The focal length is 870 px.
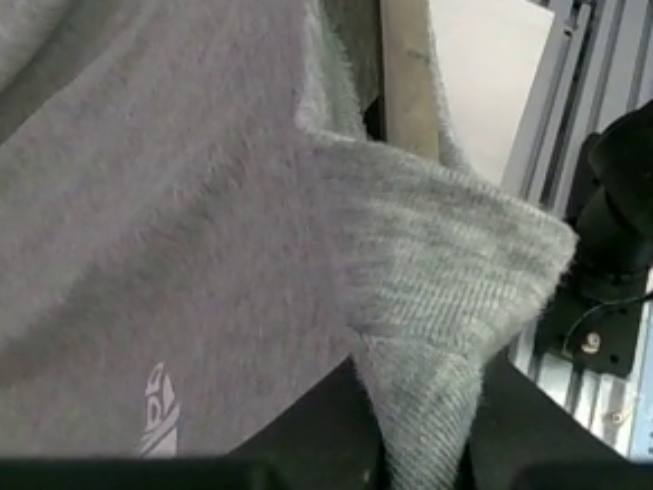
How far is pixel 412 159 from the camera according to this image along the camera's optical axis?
102 mm

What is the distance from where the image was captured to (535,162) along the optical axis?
66.9 cm

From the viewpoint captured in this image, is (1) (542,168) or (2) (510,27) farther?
(2) (510,27)

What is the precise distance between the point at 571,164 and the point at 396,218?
605 millimetres

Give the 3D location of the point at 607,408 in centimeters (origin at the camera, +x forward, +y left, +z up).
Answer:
(57.1, -18.8, -10.9)

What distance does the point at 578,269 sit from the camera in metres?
0.600

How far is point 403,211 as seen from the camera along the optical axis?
0.327 ft

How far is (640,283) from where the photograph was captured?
603 mm

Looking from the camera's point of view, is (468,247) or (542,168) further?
(542,168)

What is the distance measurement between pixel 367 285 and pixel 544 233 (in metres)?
0.022

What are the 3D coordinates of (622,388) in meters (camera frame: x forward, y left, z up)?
(0.579, -0.202, -0.098)

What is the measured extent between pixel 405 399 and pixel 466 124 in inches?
23.64

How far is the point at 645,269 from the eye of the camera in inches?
23.67

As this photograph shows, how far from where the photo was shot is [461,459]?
0.262ft

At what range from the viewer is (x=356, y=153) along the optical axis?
104mm

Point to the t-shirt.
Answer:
(14, 146)

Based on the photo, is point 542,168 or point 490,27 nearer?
point 542,168

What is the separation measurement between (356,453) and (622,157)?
47.9 cm
